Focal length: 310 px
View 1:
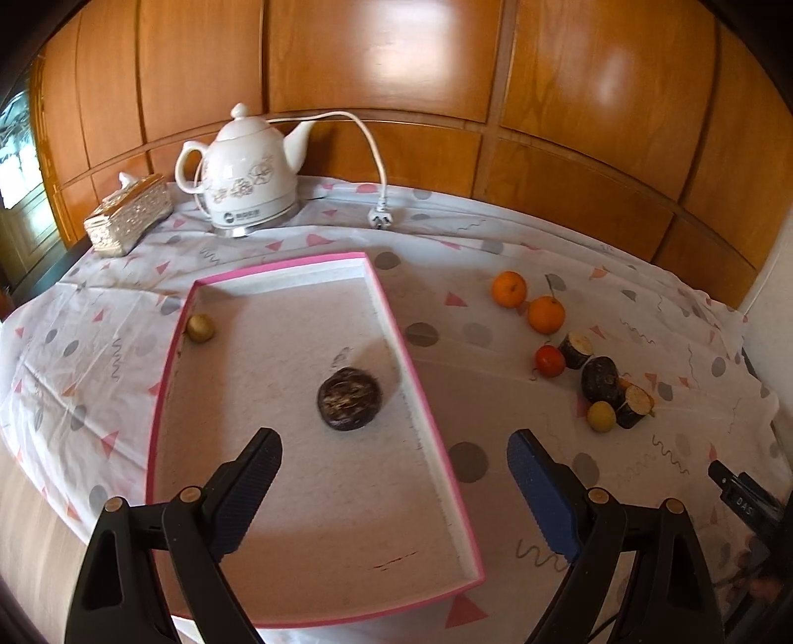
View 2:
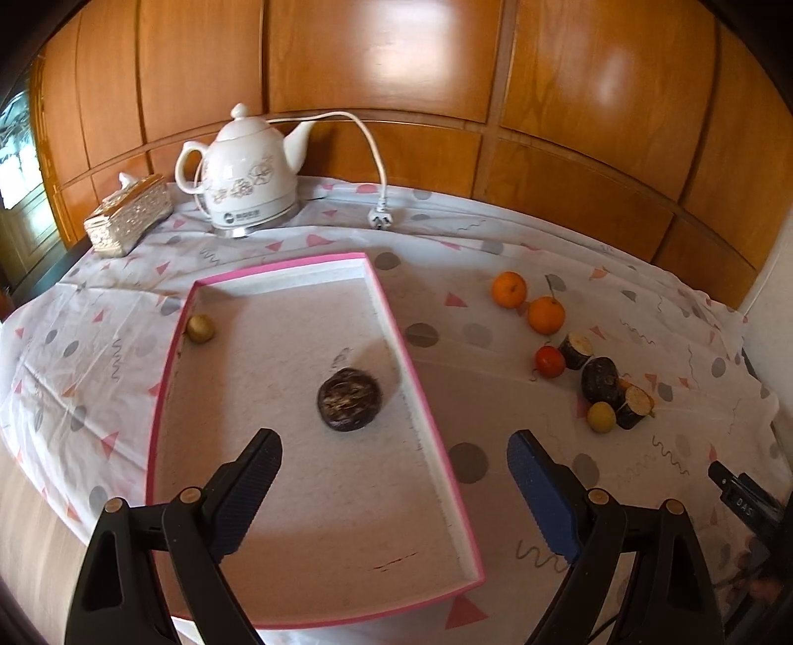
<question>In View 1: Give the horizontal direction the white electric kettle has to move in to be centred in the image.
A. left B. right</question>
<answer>B</answer>
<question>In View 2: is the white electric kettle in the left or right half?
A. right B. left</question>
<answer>B</answer>
